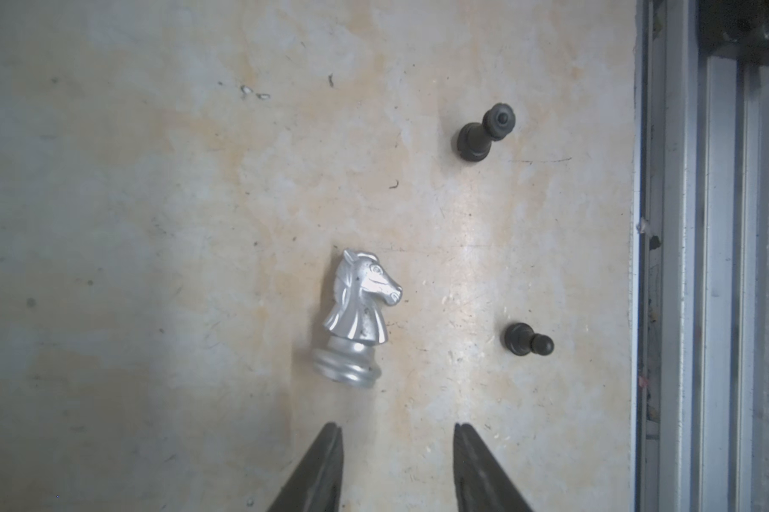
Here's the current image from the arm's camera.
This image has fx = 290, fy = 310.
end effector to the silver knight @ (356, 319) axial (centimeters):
3.0
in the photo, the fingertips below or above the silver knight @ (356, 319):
below
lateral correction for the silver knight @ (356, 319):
left
